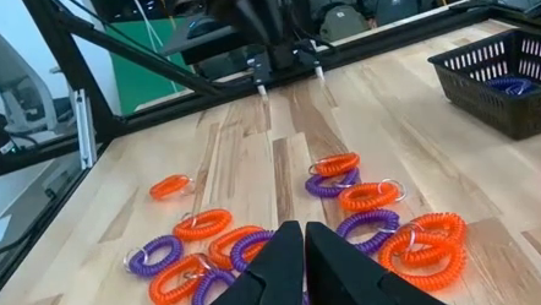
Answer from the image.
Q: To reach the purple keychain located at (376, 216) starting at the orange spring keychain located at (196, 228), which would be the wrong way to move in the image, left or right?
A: Left.
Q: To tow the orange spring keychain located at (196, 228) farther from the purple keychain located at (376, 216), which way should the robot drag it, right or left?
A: Left.
